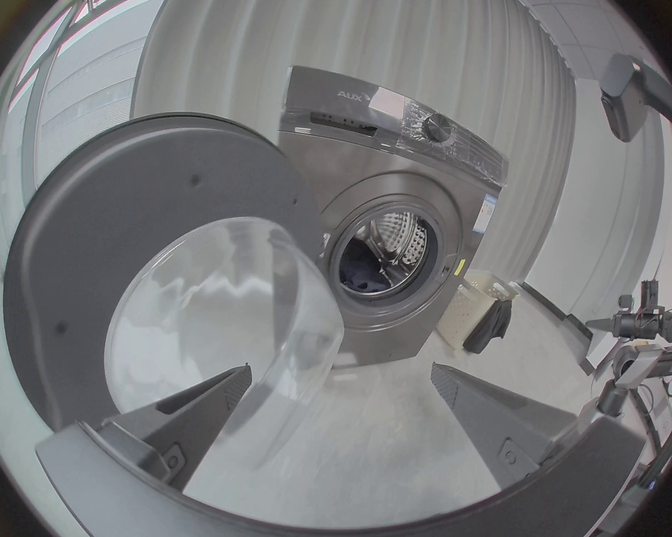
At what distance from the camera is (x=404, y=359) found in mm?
751

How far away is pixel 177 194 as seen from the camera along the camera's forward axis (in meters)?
0.10

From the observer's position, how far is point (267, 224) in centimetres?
19.6

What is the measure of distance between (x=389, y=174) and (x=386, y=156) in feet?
0.13

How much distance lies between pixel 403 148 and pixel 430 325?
606 mm

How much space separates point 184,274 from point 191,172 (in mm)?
75

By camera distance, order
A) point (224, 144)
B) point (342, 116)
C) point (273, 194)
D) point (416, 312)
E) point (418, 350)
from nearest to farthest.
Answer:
point (224, 144) → point (273, 194) → point (342, 116) → point (416, 312) → point (418, 350)

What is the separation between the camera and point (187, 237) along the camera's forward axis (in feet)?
0.38

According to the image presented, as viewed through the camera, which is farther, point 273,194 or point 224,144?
point 273,194

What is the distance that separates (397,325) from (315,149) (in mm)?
556

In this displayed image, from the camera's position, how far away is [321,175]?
0.33m

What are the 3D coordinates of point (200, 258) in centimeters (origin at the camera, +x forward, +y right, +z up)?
(13.4, -10.8, 0.8)

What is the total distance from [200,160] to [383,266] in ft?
2.49

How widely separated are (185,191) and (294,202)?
138mm

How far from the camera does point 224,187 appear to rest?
13.0 centimetres

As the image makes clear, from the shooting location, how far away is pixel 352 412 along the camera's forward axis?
54.5cm

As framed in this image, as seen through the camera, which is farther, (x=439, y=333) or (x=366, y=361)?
(x=439, y=333)

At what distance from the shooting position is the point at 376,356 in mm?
681

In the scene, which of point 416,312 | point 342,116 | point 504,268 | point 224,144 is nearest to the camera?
point 224,144

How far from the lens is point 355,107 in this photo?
0.27 m

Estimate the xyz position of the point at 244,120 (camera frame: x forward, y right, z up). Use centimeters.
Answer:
(59.8, -36.4, 59.1)

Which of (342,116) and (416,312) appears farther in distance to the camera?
(416,312)

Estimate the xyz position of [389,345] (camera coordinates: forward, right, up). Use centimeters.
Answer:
(66.2, 19.7, -28.6)
